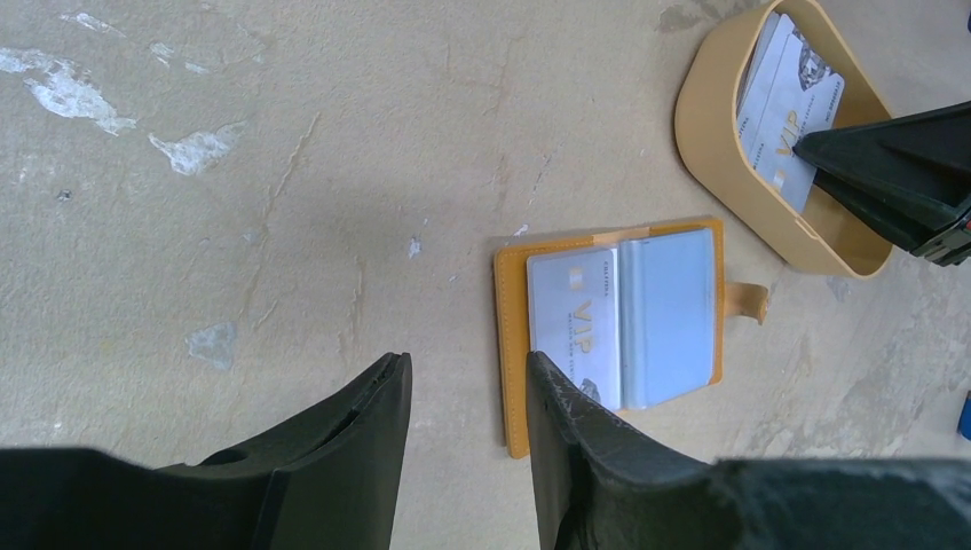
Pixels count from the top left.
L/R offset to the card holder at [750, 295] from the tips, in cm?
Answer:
Right: 16.4 centimetres
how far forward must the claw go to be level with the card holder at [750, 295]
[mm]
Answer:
111 millimetres
